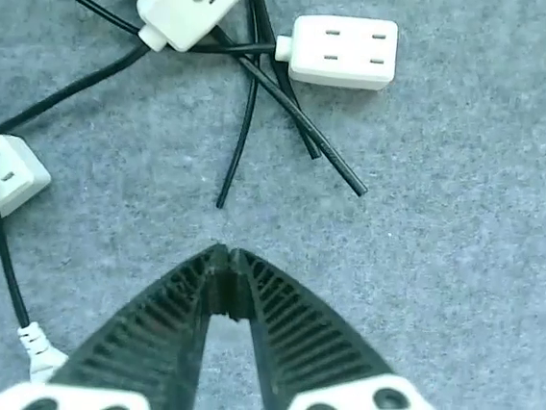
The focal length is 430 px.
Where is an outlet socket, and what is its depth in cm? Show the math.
Location: (342, 52)
Edges: (275, 46), (395, 56)
Size in pixels = sqrt((395 - 275)^2 + (56 - 46)^2) = 120 px
Actual size ≈ 5.8 cm
Depth = focal length * actual size / size in pixels = 430 * 5.8 / 120 = 20.8 cm
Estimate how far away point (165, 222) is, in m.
0.226
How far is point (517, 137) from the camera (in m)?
0.231
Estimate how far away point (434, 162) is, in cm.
23.0
